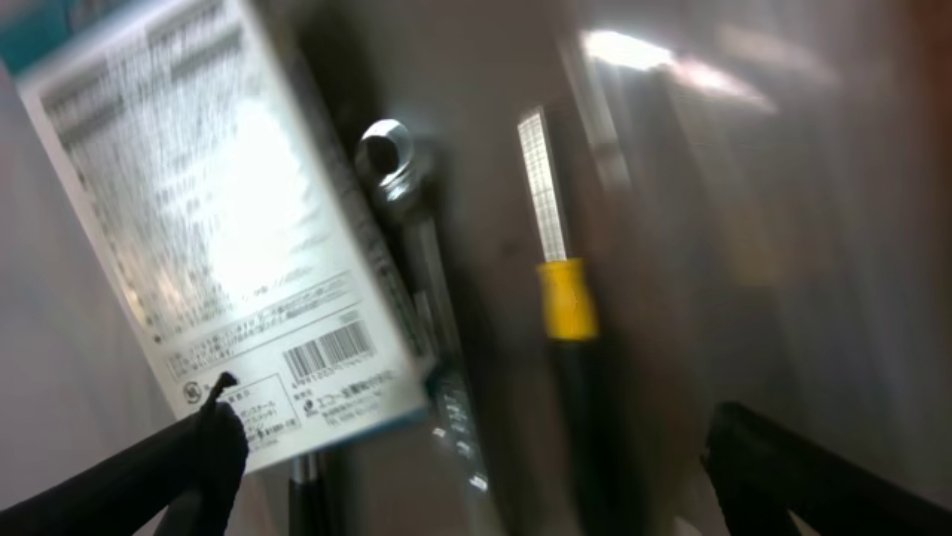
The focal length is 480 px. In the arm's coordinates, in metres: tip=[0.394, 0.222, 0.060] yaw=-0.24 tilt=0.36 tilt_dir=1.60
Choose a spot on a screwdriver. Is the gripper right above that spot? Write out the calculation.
Screwdriver: at (603, 475)
Spot straight below the gripper: (493, 353)
Gap right in the picture ≈ 0.035 m
Gap up in the picture ≈ -0.035 m
Picture right, in the arm's axes = (cos(yaw), sin(yaw)) = (cos(-0.24), sin(-0.24)) = (0.971, -0.238)
Picture up, in the arm's axes = (-sin(yaw), cos(yaw)) = (0.238, 0.971)
Move = gap right * picture right + gap up * picture up = 0.035 * (0.971, -0.238) + (-0.035) * (0.238, 0.971) = (0.026, -0.042) m
Target = tip + move = (0.394, 0.222) + (0.026, -0.042) = (0.420, 0.180) m
Distance to move = sqrt(0.026^2 + (-0.042)^2) = 0.049 m
Lined up (within 0.02 m)? 0.049 >= 0.02, so no
